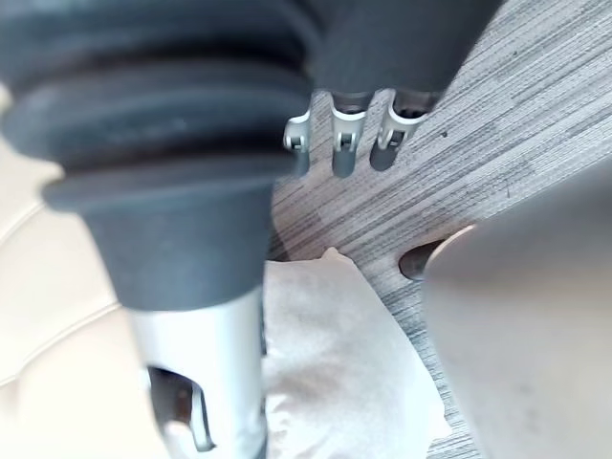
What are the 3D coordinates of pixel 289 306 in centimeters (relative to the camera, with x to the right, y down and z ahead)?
(-0.9, 6.9, 30.2)

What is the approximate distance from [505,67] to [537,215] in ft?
1.825

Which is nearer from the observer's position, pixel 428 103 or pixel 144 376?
pixel 144 376

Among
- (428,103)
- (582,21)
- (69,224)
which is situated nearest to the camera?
(428,103)

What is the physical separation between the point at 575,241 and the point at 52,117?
0.533 feet

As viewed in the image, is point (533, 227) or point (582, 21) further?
point (582, 21)

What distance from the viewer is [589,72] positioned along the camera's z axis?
18.35 inches

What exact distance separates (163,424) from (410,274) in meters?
0.524

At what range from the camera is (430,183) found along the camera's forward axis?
55.4cm

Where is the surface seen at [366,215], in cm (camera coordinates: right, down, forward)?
(14.4, -5.2, 59.7)

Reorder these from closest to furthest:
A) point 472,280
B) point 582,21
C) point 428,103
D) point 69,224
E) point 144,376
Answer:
point 144,376 < point 428,103 < point 472,280 < point 69,224 < point 582,21

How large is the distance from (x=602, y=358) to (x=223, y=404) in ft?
0.405

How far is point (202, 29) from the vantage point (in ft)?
0.132

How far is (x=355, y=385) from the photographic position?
0.293m

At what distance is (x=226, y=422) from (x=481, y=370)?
0.422 ft

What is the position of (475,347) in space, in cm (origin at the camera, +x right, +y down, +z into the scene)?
(8.9, 5.4, 14.3)

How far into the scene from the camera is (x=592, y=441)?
94 mm

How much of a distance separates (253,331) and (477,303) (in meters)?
0.129

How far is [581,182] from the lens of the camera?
128 millimetres

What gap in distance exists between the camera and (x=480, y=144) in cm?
52.8

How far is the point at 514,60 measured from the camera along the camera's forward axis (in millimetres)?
514

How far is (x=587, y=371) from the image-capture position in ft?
0.319
